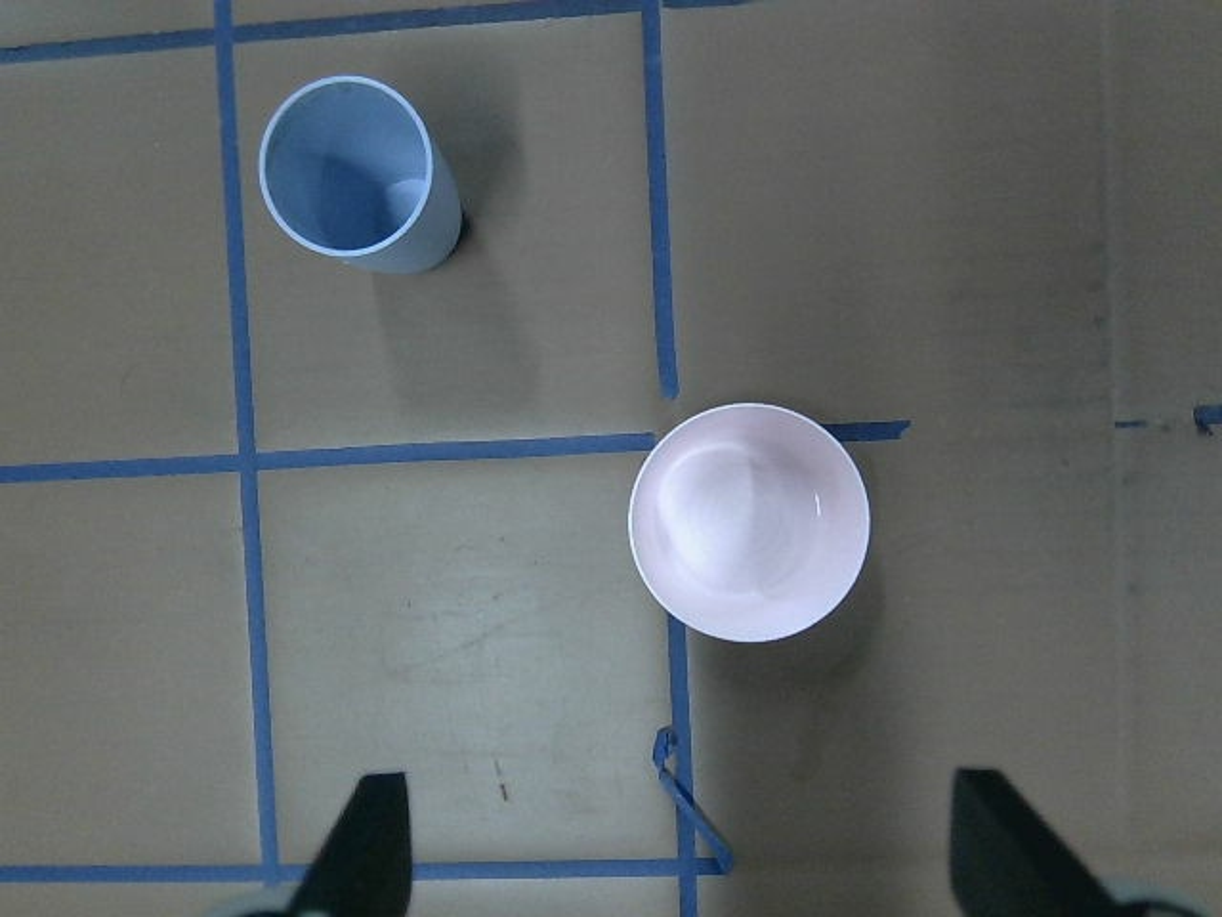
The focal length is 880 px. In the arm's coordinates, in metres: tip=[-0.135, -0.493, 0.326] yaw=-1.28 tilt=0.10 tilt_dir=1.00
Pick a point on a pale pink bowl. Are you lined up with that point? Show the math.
Pale pink bowl: pixel (747, 522)
Going straight down, the gripper lands at: (678, 548)
Error right in the picture ≈ 0.038 m
Error up in the picture ≈ 0.014 m
Picture right, in the arm's axes = (cos(yaw), sin(yaw)) = (cos(-1.28), sin(-1.28)) = (0.287, -0.958)
Picture up, in the arm's axes = (-sin(yaw), cos(yaw)) = (0.958, 0.287)
Move = error right × picture right + error up × picture up = 0.038 × (0.287, -0.958) + 0.014 × (0.958, 0.287) = (0.024, -0.032) m
New position = tip + move = (-0.135, -0.493) + (0.024, -0.032) = (-0.111, -0.525) m
Distance to move = √(0.024² + (-0.032)²) = 0.040 m
Lined up (within 0.02 m)? 0.040 ≥ 0.02, so no
